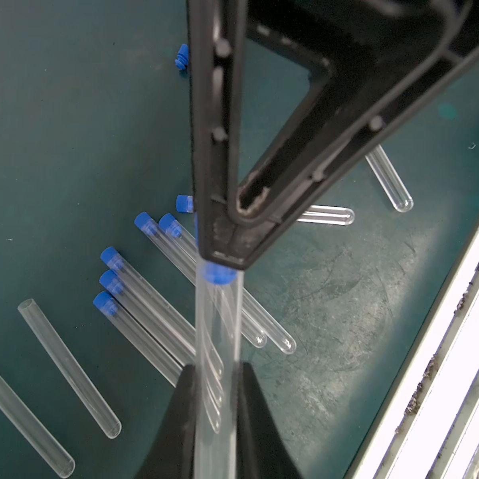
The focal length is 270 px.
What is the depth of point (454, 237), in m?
0.22
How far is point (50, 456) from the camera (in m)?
0.24
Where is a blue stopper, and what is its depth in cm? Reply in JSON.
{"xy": [104, 301], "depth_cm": 24.9}
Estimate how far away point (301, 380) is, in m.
0.22
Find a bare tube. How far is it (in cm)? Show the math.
Pixel: (93, 401)
Endpoints: (23, 302), (117, 435)
Span in the image = √((117 - 23)² + (435 - 302)²) = 163 px
True span ≈ 15.2 cm
Distance = focal length × true span / span in the image = 270 × 15.2 / 163 = 25.2 cm
